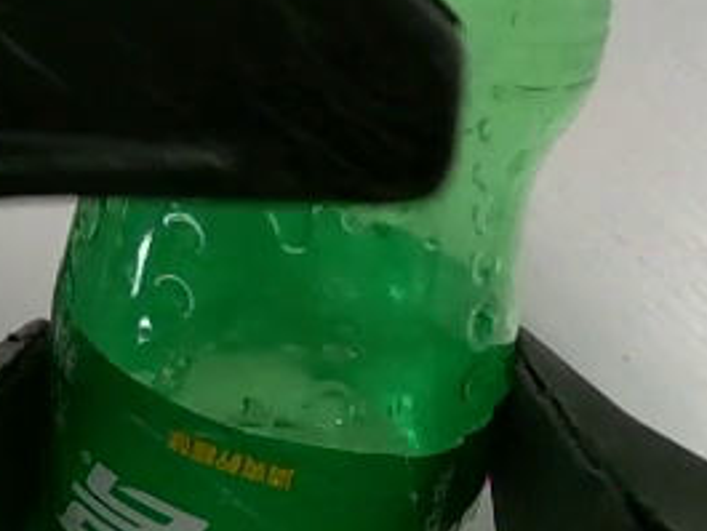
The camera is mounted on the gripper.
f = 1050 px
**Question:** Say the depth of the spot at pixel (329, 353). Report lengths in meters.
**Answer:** 0.105

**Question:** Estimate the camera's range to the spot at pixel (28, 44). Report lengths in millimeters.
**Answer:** 70

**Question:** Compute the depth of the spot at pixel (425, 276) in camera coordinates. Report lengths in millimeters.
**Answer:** 105

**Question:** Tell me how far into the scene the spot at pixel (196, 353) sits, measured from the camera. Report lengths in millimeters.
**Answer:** 105

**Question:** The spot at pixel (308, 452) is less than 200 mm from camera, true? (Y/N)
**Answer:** Y

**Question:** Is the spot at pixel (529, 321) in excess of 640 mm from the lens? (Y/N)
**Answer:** N

